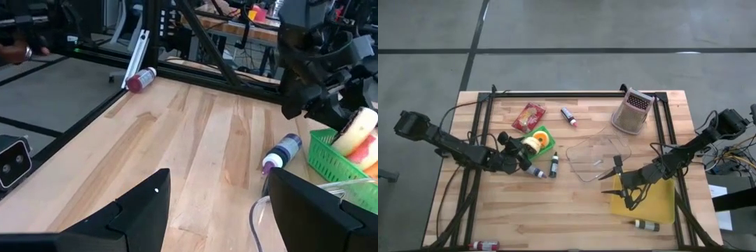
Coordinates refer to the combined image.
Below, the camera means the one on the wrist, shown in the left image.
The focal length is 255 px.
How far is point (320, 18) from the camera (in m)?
0.349
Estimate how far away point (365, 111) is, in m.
0.359
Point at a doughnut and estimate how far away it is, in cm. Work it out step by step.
Position in the image: (355, 128)
Endpoints: (339, 152), (372, 109)
Size in pixels = sqrt((372 - 339)^2 + (152 - 109)^2) = 54 px
True size: about 7.7 cm
Depth = focal length * true size / size in pixels = 255 * 7.7 / 54 = 36.4 cm
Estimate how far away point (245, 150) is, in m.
0.440
